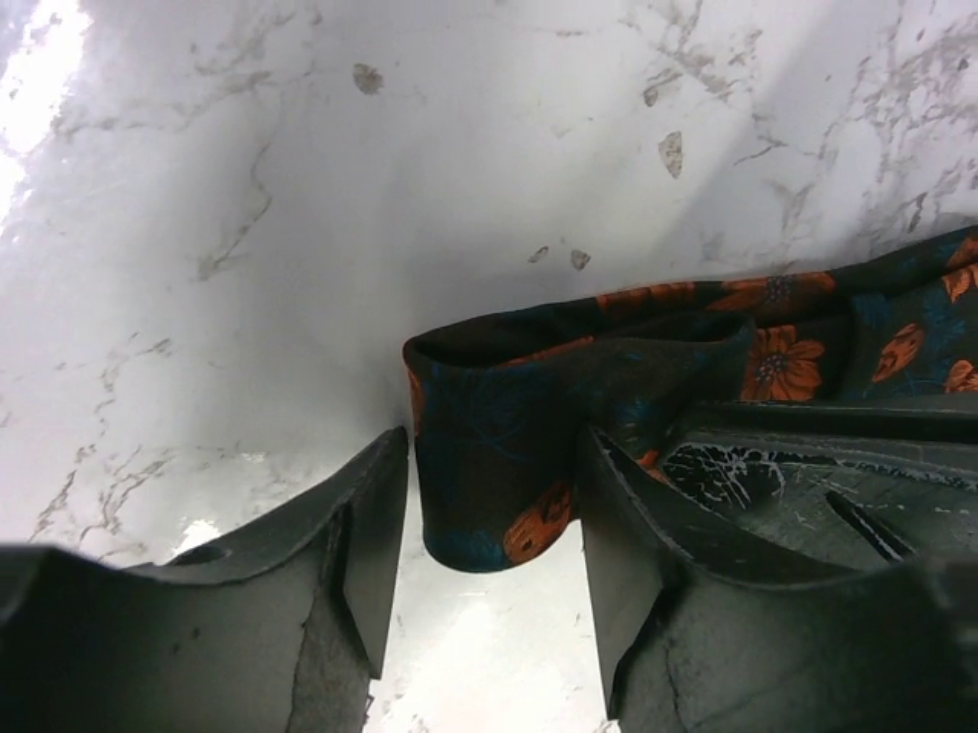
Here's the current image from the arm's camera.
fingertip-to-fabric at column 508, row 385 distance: 2.6 centimeters
